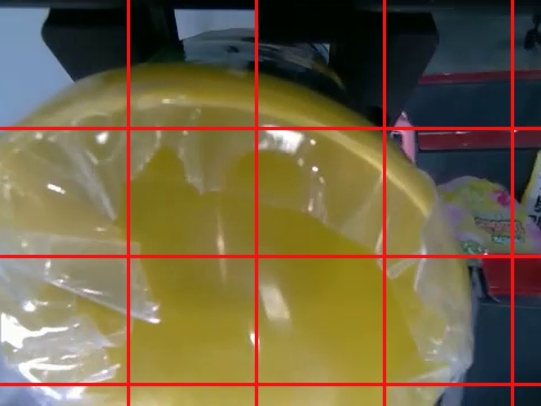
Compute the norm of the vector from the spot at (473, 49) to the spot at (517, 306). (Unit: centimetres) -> Roughly 99.5 cm.
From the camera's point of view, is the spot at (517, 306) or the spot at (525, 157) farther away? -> The spot at (525, 157).
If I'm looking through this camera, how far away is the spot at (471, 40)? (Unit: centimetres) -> Roughly 104.2 cm.
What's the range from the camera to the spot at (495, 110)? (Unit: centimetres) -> Roughly 97.4 cm.
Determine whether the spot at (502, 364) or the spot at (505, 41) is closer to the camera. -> The spot at (502, 364).
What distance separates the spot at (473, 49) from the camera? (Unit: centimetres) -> Roughly 104.6 cm.
